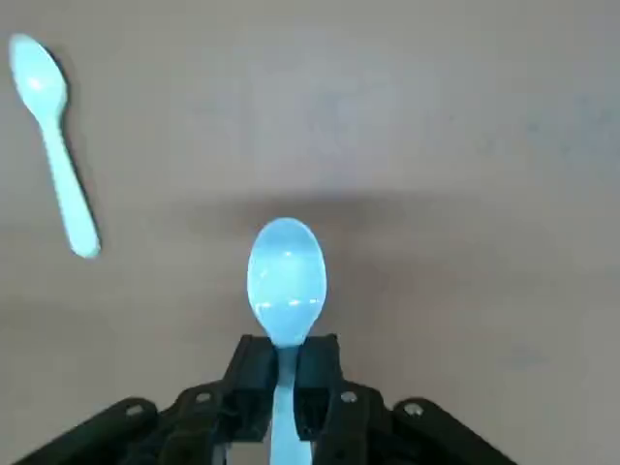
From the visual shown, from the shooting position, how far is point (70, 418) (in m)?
0.33

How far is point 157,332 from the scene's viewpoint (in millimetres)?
313

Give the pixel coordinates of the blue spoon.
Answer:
(287,276)

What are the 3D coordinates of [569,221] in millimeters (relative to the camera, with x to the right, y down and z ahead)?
(202, -12, 293)

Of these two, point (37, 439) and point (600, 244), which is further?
point (37, 439)

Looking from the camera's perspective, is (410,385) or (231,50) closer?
(231,50)

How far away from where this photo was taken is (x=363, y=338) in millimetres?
314

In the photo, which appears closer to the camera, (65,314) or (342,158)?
(342,158)

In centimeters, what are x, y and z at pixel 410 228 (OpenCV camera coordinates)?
(7.6, -0.7, 29.4)

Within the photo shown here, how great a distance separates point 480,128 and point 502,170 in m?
0.04

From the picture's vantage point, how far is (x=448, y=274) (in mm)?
302

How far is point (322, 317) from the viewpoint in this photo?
1.017ft

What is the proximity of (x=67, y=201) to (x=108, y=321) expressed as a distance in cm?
10.2

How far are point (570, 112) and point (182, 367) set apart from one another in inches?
14.50

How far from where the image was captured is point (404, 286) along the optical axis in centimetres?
30.5

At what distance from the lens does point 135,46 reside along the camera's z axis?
0.27 metres

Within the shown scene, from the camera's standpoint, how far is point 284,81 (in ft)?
0.89

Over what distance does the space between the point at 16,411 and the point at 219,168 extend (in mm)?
285
